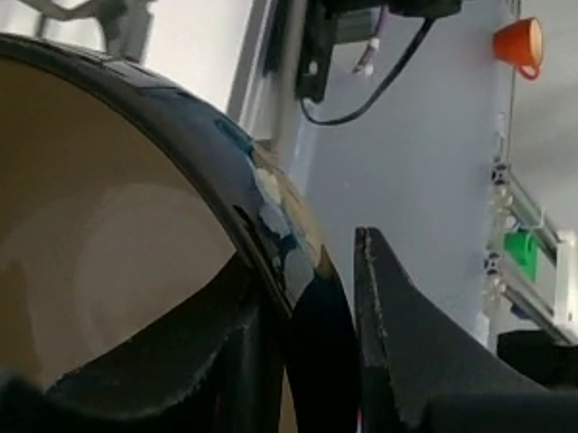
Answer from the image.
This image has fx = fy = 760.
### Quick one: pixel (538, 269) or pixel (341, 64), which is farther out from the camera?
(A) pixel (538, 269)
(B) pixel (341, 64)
A

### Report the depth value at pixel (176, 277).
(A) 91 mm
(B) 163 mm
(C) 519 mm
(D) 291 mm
B

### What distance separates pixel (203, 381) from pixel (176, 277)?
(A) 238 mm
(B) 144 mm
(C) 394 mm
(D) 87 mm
D

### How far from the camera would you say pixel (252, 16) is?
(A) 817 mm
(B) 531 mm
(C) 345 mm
B

